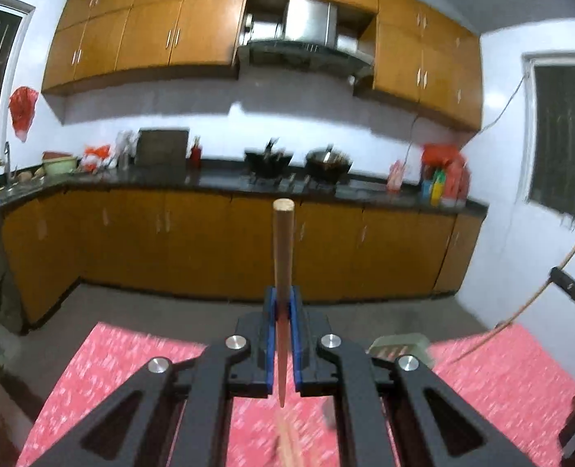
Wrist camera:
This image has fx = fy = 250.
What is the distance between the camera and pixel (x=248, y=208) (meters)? Approximately 1.36 metres
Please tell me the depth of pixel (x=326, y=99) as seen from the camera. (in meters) Approximately 1.74 metres
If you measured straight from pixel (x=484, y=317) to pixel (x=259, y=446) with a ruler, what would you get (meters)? Approximately 2.11 metres
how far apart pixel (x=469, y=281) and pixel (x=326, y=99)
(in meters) Approximately 1.94 metres
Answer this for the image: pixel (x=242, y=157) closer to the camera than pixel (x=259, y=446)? No
